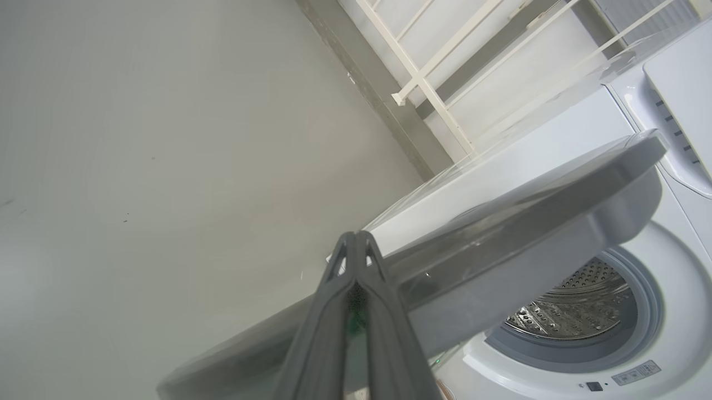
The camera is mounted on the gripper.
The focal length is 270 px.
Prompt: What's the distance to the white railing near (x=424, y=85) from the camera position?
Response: 1.280 m

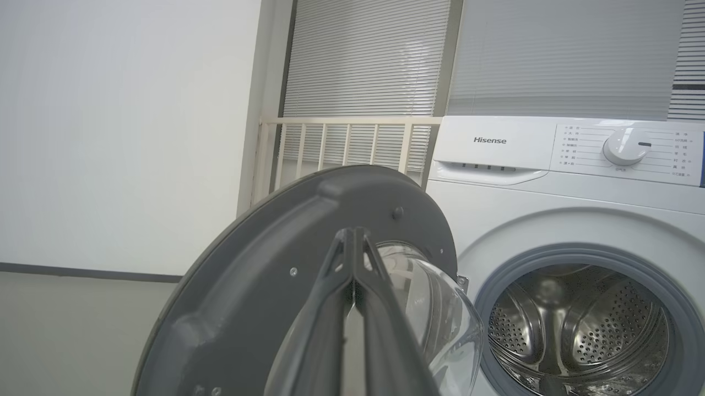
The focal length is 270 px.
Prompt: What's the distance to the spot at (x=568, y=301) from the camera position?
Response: 0.487 m

